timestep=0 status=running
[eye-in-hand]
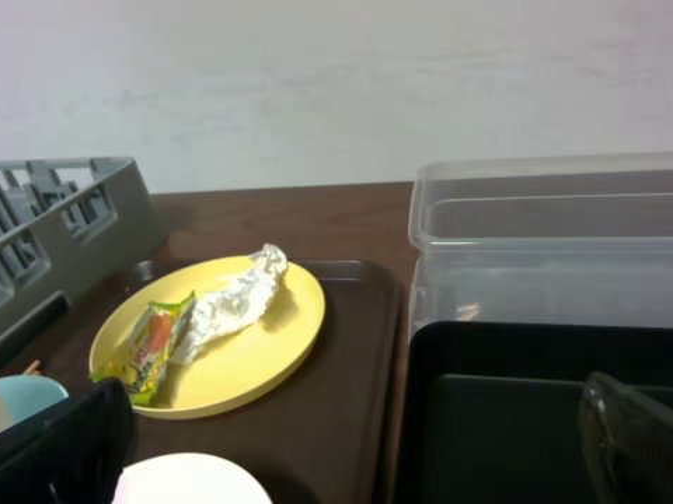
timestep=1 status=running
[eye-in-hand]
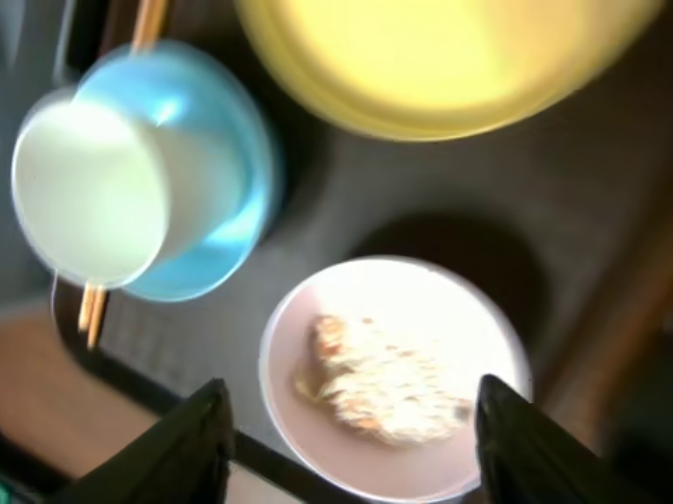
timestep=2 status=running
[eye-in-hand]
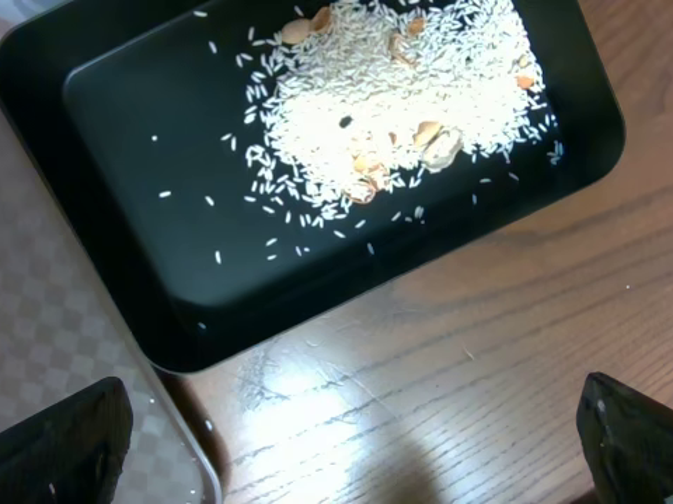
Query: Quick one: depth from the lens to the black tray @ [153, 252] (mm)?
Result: 267 mm
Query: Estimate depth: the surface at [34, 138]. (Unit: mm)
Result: 223 mm
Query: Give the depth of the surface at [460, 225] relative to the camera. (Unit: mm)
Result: 265 mm
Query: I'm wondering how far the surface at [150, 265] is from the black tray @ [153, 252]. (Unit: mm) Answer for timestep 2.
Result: 8 mm
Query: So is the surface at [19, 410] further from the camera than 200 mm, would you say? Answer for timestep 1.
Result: yes
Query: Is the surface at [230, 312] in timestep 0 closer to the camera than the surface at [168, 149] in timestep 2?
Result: no
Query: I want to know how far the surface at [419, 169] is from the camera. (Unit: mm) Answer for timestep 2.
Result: 264 mm
